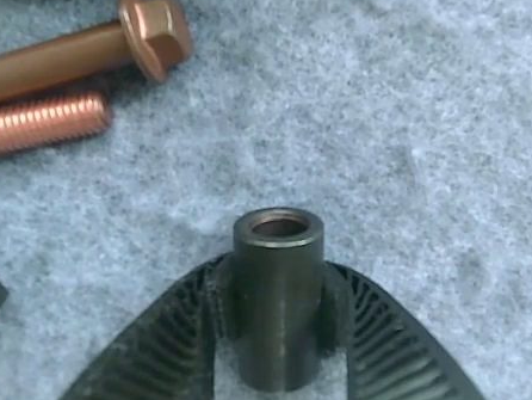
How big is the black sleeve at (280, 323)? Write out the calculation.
Actual size ≈ 3.7 cm
Edges: (270, 208), (287, 392)
Apparent size = √((287 - 270)² + (392 - 208)²) = 185 px
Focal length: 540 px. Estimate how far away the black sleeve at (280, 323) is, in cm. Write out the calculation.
Distance = focal length · actual size / apparent size = 540 · 3.7 / 185 = 10.8 cm
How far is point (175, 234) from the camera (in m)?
0.131
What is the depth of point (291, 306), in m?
0.106
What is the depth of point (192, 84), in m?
0.132
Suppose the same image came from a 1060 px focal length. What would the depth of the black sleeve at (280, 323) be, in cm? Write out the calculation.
Distance = focal length · actual size / apparent size = 1060 · 3.7 / 185 = 21.2 cm
